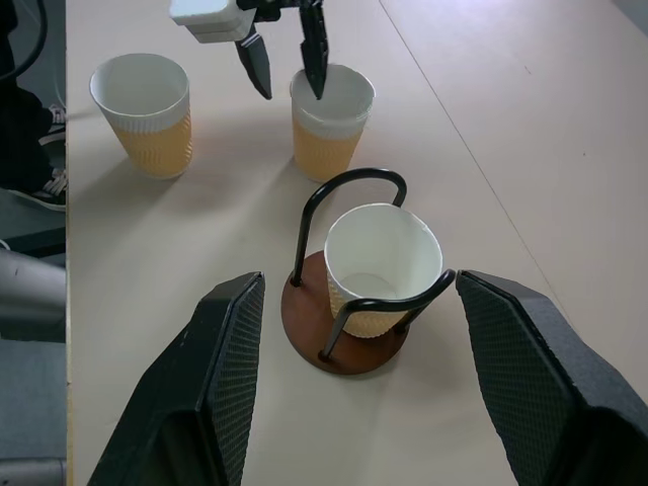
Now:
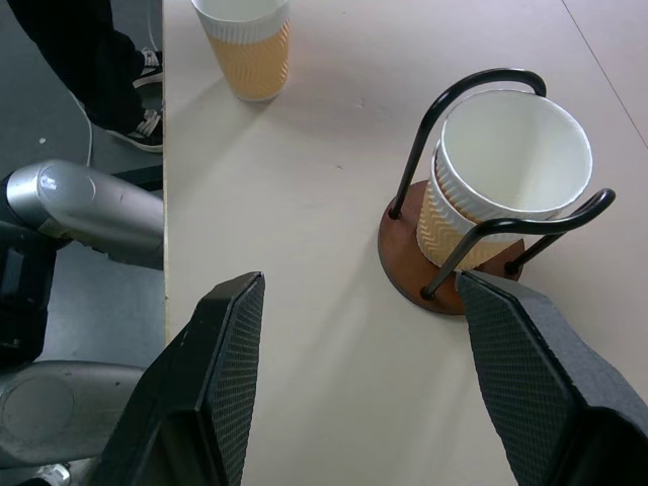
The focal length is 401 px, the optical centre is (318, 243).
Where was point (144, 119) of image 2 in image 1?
[52, 178]
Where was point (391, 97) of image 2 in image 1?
[290, 174]
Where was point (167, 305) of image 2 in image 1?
[69, 391]
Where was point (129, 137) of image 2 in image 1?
[34, 196]
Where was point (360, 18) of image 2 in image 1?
[261, 102]
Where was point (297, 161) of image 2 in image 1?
[203, 236]
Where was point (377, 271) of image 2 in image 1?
[281, 338]
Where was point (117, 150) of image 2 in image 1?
[20, 210]
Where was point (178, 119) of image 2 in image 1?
[83, 199]
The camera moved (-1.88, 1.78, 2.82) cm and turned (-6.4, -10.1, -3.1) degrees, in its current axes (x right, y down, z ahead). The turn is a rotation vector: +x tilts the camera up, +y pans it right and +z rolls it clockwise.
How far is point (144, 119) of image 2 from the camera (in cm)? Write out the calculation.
Match in image 1: (52, 178)
Lens distortion: small
Without the rotation = (52, 178) rotated by (6.4, 10.1, 3.1) degrees = (144, 128)
Disparity in y = 128 - 119 = 9 px, too small to triangulate
Depth by eye ≈ 119.1 cm
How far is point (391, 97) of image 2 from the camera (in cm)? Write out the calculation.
Match in image 1: (290, 174)
Lens distortion: small
Without the rotation = (290, 174) rotated by (6.4, 10.1, 3.1) degrees = (366, 127)
Disparity in y = 127 - 97 = 30 px
Pixels from centre = 127 - 243 = -116 px
Depth = (focal length · move down - pixels from centre · move ahead) / disparity = (401 · 1.78 - (-116) · 2.82) / 30 = (713.78 - (-327.12)) / 30 = 1040.9 / 30 = 34.7 cm
